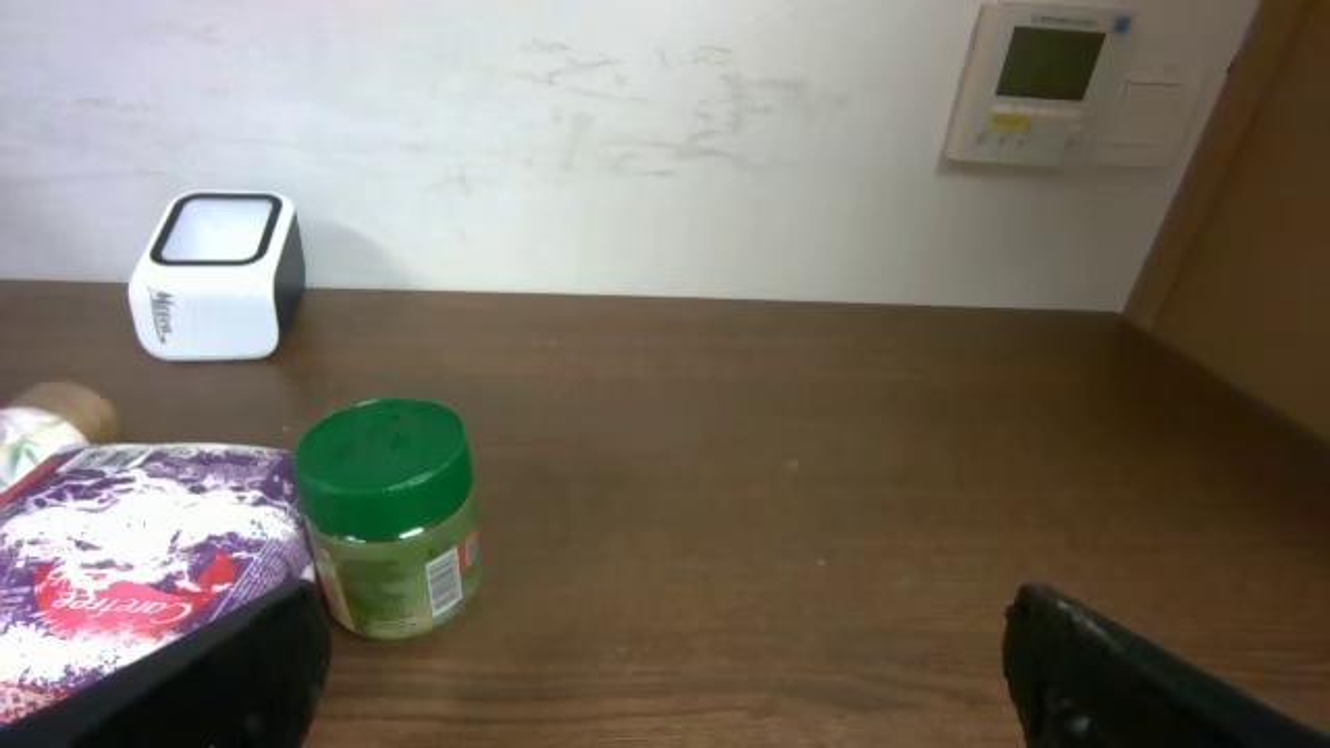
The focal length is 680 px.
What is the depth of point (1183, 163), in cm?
63.5
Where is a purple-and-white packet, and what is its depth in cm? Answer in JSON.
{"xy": [150, 528], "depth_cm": 25.0}
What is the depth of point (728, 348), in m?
0.559
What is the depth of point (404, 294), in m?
0.608
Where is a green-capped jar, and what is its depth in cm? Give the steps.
Location: (385, 453)
Endpoints: (374, 402), (406, 637)
Apparent span = sqrt((406 - 374)^2 + (637 - 402)^2) = 237 px
Actual span ≈ 10.0 cm
Distance = focal length * actual span / apparent span = 680 * 10.0 / 237 = 28.7 cm
